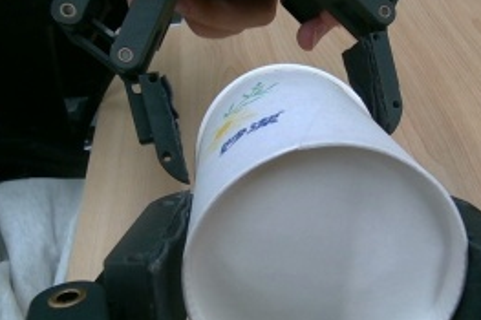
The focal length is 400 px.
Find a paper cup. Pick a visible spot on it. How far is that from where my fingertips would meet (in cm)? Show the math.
Where the fingertips would meet: pixel (304, 229), depth ≈ 11.2 cm
Paper cup: pixel (324, 260), depth ≈ 7.6 cm
Forward = object depth − fingertip depth = 7.6 − 11.2 = -3.6 cm
Right of the fingertips ≈ 0.1 cm
Down from the fingertips ≈ 0.3 cm
Distance = √(forward² + right² + down²) = √((-3.6)² + 0.1² + 0.3²) = 3.6 cm
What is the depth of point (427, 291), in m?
0.079
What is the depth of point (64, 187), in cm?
33.0
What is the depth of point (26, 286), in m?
0.267
